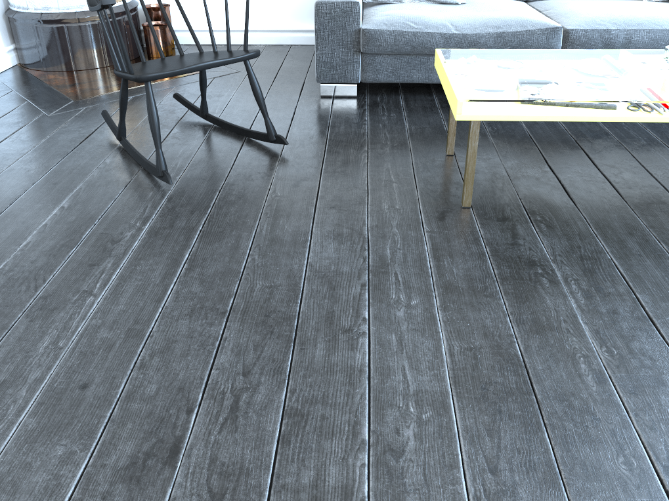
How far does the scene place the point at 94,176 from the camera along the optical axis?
2.14 meters

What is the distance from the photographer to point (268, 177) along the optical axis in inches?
83.4

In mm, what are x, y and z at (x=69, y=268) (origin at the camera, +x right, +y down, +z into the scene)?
(-745, 49, 1645)

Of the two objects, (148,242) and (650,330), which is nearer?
(650,330)

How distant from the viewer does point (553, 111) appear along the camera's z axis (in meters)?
1.68

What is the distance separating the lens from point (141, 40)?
3617 mm

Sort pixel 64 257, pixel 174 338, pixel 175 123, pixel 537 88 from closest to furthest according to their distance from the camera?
pixel 174 338 < pixel 64 257 < pixel 175 123 < pixel 537 88

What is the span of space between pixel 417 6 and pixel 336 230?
171 cm

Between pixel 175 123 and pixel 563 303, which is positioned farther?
pixel 175 123

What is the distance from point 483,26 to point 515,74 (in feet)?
25.6

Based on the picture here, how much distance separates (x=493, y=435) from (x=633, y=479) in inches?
9.7

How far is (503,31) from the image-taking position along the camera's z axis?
2.63 metres

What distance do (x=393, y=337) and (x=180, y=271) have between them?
0.63m

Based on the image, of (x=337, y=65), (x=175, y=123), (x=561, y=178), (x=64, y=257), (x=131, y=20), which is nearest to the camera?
(x=64, y=257)

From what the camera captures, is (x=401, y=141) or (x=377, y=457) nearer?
(x=377, y=457)

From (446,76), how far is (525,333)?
34.8 inches

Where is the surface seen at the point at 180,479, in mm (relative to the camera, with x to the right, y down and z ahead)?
(-276, 408, 1096)

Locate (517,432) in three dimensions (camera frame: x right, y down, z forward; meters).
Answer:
(0.36, 0.35, 1.17)

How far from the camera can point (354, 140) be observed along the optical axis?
2.41 meters

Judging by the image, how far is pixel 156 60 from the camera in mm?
2275

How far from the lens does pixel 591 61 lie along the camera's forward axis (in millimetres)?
9366

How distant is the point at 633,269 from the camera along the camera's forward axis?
1.62 m

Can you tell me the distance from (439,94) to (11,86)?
232 centimetres
